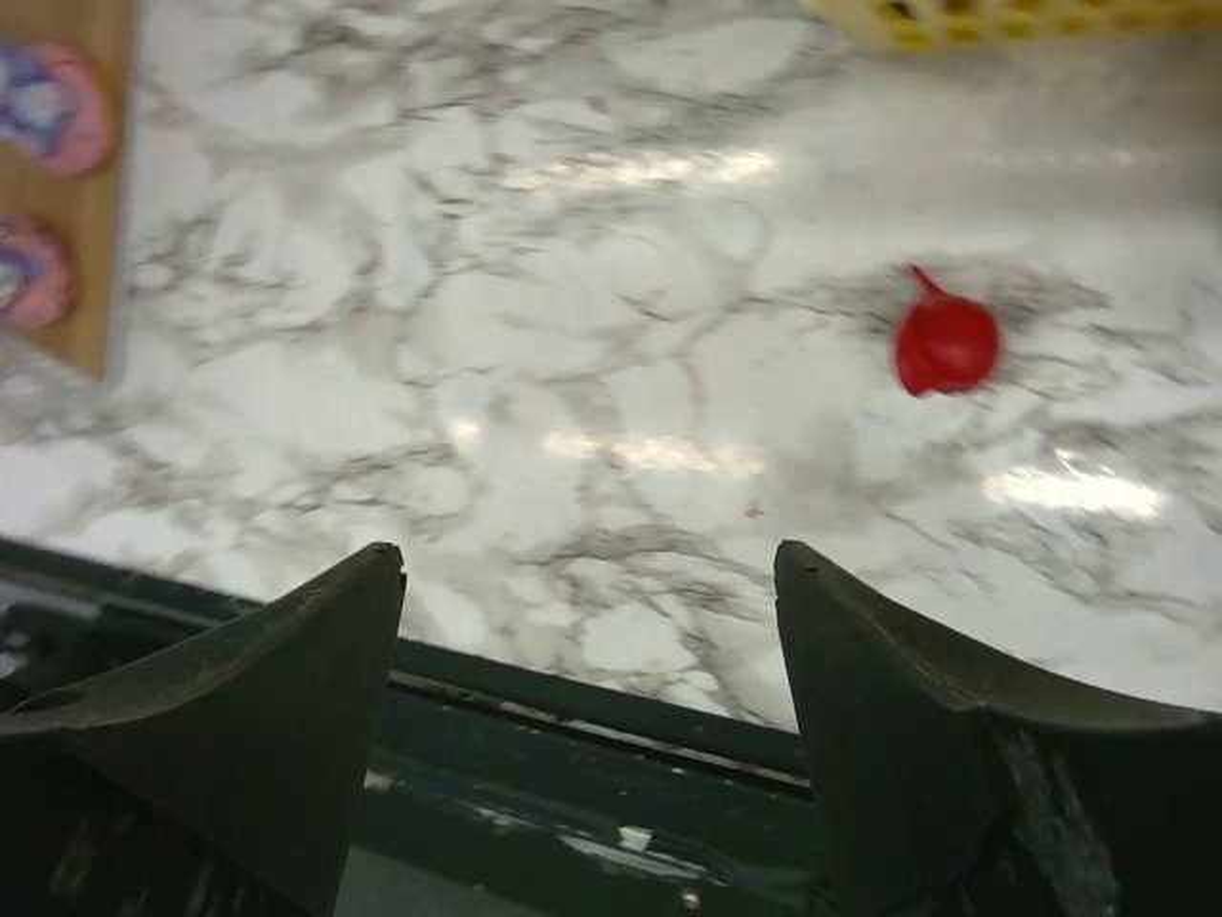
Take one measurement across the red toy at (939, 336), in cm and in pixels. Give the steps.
Physical size ≈ 3.4 cm
Opposite edges: (897, 326), (1001, 351)
Apparent size = √((1001 - 897)² + (351 - 326)²) = 107 px
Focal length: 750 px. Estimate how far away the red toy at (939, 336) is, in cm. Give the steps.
Distance from the camera = focal length × physical size / apparent size = 750 × 3.4 / 107 = 23.8 cm
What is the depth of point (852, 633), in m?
0.099
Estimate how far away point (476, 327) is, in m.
0.357
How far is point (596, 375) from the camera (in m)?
0.342
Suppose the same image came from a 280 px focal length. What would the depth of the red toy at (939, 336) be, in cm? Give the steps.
Distance from the camera = focal length × physical size / apparent size = 280 × 3.4 / 107 = 8.9 cm
